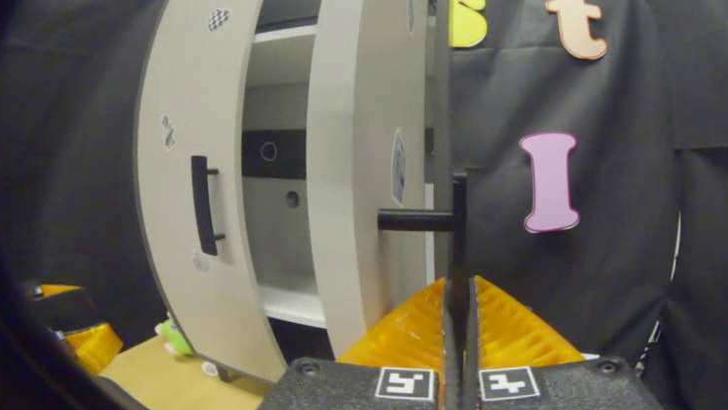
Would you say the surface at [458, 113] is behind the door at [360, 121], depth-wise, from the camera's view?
Yes.
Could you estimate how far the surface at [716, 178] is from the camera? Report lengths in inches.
17.9
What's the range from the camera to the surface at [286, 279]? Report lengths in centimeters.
73.0
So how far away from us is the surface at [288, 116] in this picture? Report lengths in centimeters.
70.7
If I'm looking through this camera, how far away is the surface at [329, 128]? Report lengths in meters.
0.097
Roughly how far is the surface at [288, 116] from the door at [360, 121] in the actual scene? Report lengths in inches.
26.0
